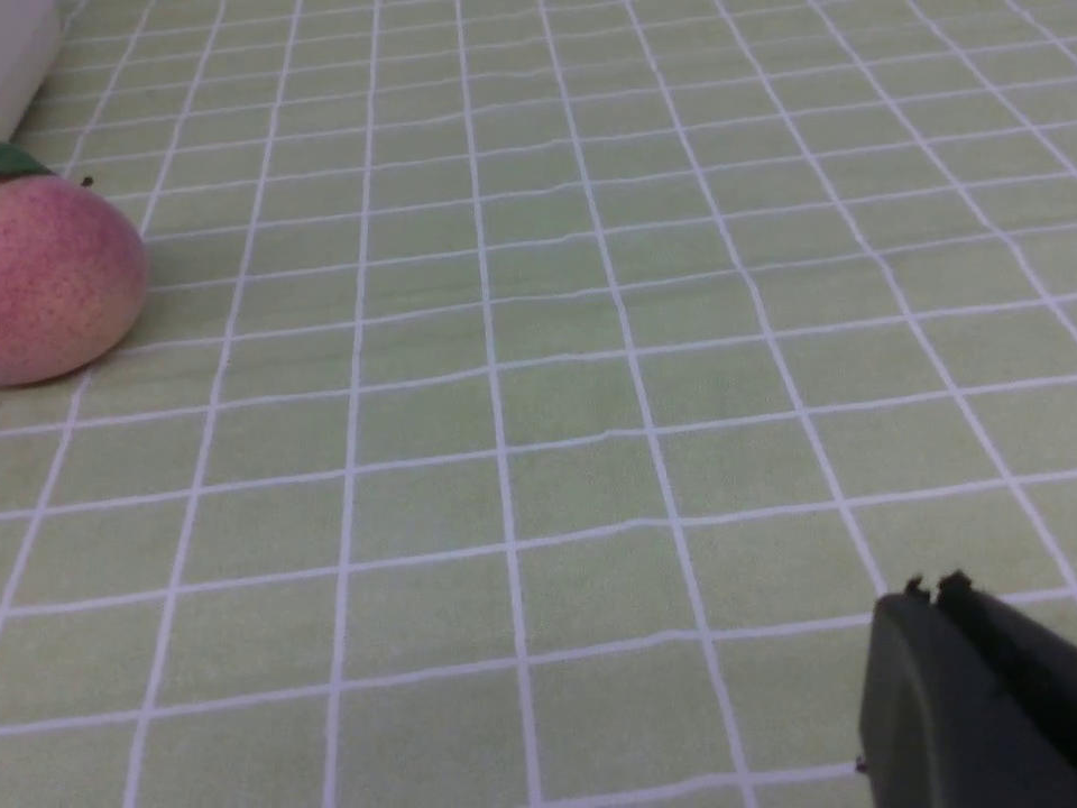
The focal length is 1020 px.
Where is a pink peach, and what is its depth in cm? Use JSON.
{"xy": [17, 265], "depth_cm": 31.9}
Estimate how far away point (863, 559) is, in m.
0.270
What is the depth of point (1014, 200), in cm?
38.4
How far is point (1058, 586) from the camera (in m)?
0.259
